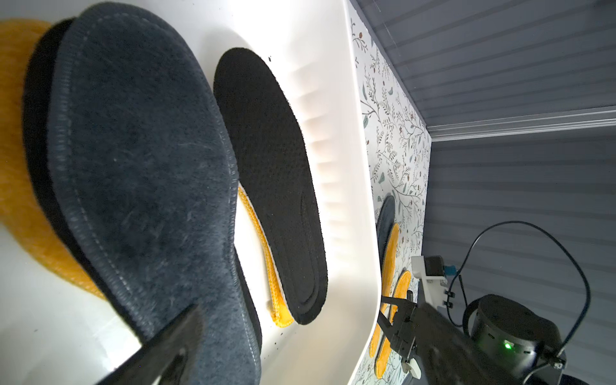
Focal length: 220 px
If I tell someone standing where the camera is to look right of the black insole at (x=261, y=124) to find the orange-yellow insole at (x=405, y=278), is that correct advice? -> yes
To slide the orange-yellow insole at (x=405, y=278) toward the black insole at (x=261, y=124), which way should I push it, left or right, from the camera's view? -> left
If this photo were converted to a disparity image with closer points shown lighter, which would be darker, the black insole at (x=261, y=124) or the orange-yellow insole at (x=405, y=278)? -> the orange-yellow insole
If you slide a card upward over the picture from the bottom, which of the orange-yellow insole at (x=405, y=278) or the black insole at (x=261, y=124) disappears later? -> the black insole
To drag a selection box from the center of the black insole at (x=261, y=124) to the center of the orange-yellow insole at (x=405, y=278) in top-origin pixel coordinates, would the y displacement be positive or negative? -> positive
